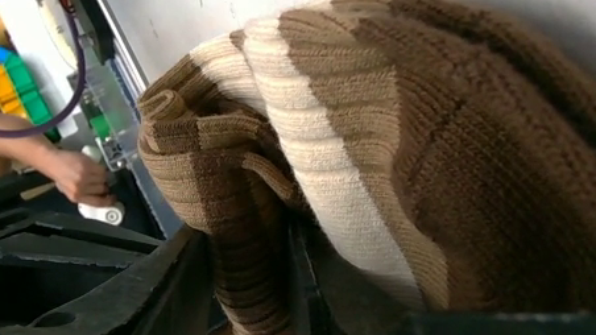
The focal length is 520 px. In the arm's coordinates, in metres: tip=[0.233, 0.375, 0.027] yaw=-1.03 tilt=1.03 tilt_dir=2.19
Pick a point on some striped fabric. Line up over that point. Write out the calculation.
Striped fabric: at (464, 168)
Going straight down, the gripper lands at: (296, 193)
Error right in the image: about 0.045 m
Error up in the image: about 0.075 m
Image right, in the arm's axes = (cos(yaw), sin(yaw)) = (cos(-1.03), sin(-1.03)) = (0.515, -0.857)
Image up, in the arm's axes = (-sin(yaw), cos(yaw)) = (0.857, 0.515)
Move = error right * image right + error up * image up = 0.045 * (0.515, -0.857) + 0.075 * (0.857, 0.515) = (0.087, 0.000) m
Goal = tip + move = (0.233, 0.375) + (0.087, 0.000) = (0.320, 0.375) m
Distance to move = sqrt(0.087^2 + 0.000^2) = 0.087 m
Lined up to begin with (within 0.02 m)? 0.087 >= 0.02, so no
